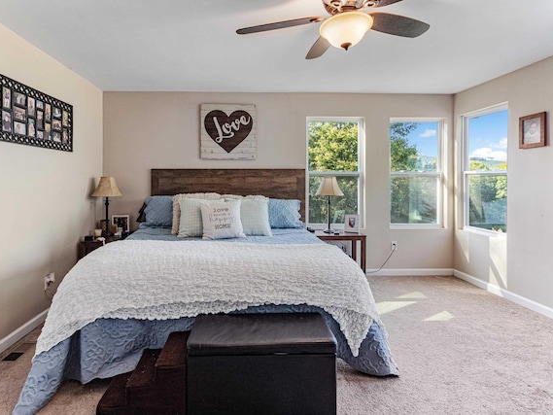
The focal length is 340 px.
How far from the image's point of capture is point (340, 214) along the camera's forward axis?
4397 millimetres

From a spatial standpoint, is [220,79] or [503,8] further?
[220,79]

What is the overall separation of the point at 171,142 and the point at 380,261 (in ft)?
9.74

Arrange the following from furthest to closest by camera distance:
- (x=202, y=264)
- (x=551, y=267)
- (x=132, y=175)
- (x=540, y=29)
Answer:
(x=132, y=175)
(x=551, y=267)
(x=540, y=29)
(x=202, y=264)

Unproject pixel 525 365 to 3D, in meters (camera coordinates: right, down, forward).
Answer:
(1.58, 1.00, 2.19)

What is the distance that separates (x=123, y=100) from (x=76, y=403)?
3317 millimetres

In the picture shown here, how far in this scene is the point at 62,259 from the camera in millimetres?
3224

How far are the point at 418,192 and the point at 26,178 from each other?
165 inches

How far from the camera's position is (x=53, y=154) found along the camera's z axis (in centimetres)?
305

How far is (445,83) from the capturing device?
3.80 m

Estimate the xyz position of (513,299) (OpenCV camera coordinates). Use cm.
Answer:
(236, 92, 344)

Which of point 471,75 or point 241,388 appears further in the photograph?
point 471,75

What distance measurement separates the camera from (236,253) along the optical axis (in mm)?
2174

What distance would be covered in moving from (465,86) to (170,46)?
3.24 metres

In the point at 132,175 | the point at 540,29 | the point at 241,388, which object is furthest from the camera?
the point at 132,175

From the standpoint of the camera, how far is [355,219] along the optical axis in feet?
13.3

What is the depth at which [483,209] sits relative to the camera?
3.97 metres

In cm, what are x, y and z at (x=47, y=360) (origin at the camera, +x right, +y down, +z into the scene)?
(-116, 77, 173)

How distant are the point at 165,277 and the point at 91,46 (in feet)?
6.81

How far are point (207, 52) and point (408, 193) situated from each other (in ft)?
9.79

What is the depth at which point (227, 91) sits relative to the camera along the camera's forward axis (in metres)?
4.10

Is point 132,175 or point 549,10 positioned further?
point 132,175

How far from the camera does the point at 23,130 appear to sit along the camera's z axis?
2.63 meters
